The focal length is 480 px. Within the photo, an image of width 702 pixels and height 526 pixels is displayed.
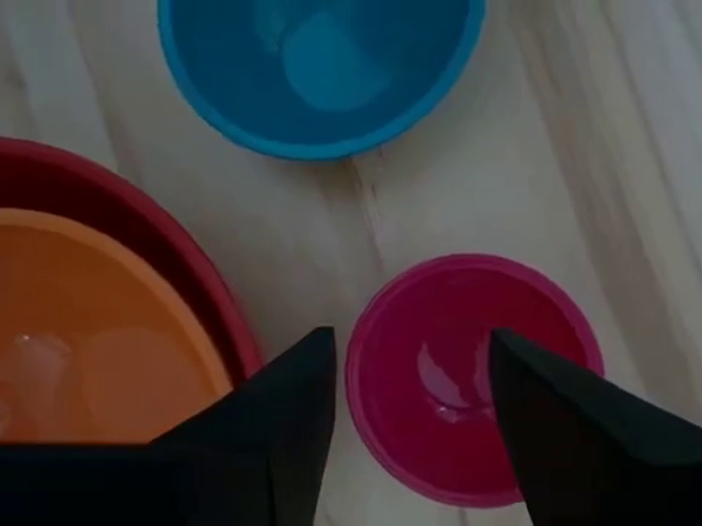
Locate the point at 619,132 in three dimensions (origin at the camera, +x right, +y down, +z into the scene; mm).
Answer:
(144, -70, 249)

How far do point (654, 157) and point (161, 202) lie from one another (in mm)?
281

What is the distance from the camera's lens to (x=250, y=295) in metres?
0.281

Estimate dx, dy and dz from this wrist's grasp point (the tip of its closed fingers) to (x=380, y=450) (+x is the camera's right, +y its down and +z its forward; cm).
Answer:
(0.0, 6.7, 10.7)

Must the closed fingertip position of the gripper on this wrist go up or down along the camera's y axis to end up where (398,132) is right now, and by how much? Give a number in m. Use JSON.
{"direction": "up", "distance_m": 0.076}

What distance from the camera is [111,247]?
198 millimetres

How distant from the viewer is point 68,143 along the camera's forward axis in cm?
30.1

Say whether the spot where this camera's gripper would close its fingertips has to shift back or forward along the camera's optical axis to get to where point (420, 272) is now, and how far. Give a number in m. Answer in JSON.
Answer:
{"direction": "forward", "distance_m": 0.111}

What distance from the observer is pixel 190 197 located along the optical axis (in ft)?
0.944

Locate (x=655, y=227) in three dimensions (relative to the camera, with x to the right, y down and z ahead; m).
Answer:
(0.162, -0.019, 0.246)

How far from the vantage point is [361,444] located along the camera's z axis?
271 mm

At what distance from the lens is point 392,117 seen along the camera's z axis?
0.694 ft

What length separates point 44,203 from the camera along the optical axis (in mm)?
207

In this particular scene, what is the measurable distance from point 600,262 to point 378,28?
0.571 ft

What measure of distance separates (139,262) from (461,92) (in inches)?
7.41

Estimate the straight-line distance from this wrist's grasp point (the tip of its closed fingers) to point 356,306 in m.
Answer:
0.163

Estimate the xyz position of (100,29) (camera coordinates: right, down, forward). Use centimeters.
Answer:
(-15.7, -14.6, 29.9)

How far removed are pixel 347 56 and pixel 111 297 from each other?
0.584 feet

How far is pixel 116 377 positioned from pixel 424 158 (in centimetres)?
20.6

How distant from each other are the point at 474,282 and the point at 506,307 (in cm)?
2.4

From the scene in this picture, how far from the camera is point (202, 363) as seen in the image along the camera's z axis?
0.618ft

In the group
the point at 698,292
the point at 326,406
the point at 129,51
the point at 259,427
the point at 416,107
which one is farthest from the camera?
the point at 129,51

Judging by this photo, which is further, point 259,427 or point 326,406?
point 326,406

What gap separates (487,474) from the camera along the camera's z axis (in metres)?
0.223

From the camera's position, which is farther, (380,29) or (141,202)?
(380,29)

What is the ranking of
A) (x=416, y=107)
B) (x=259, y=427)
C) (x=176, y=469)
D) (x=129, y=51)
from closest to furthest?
(x=176, y=469) < (x=259, y=427) < (x=416, y=107) < (x=129, y=51)
